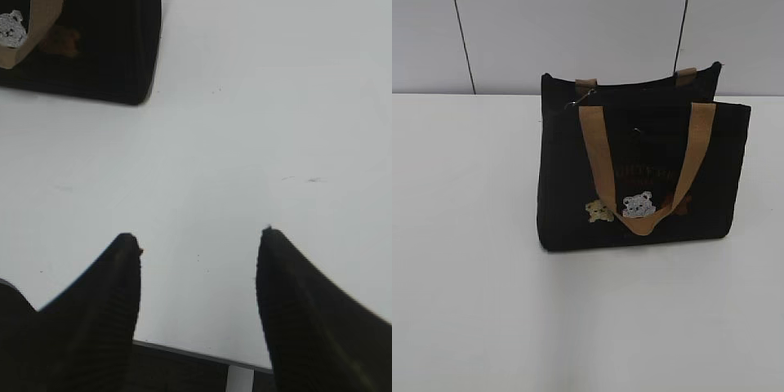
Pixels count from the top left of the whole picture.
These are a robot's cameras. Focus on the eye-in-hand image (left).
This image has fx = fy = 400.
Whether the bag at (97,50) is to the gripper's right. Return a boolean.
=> false
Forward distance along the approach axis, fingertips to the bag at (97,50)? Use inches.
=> approx. 11.5 inches
